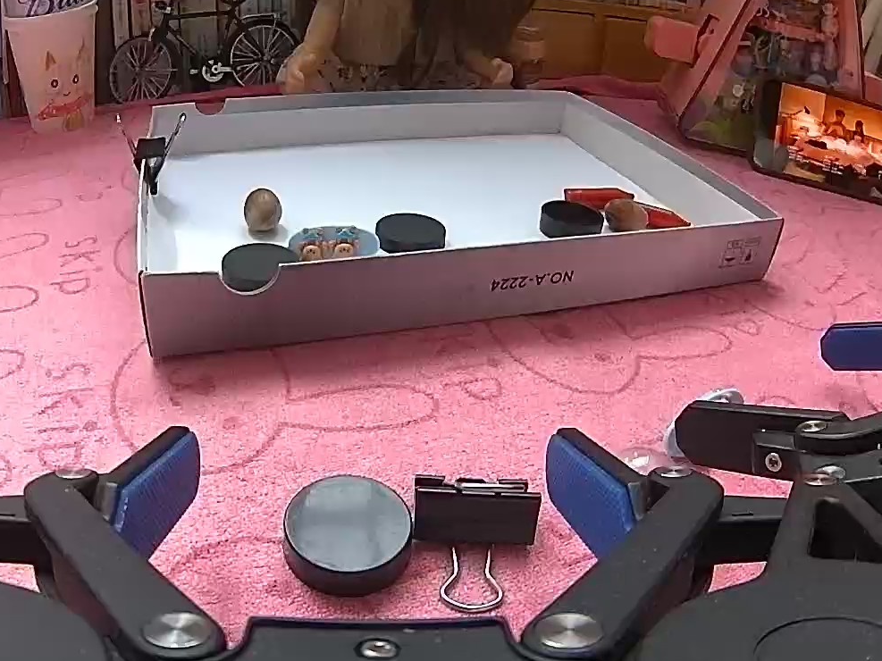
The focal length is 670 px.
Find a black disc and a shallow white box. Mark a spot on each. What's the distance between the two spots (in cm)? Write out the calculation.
Black disc: pixel (348, 533), depth ≈ 16.0 cm
Shallow white box: pixel (472, 286), depth ≈ 25.3 cm
Difference in the image plane ≈ 7.5 cm
Depth difference = 25.3 - 16.0 = 9.3 cm
Distance = √(difference in the image plane² + depth difference²) = √(7.5² + 9.3²) = 11.9 cm
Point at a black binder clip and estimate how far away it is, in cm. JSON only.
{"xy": [476, 514], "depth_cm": 16.6}
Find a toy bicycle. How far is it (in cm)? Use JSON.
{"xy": [215, 70], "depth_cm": 55.1}
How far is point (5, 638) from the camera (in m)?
0.05
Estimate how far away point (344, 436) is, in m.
0.21
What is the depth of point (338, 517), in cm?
16.5
